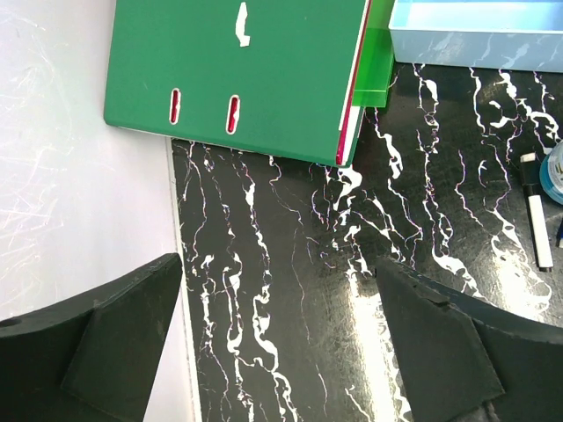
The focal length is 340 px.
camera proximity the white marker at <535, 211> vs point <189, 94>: the white marker at <535, 211>
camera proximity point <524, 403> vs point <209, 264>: point <524, 403>
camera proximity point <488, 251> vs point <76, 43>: point <488, 251>
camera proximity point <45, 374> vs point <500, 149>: point <45, 374>
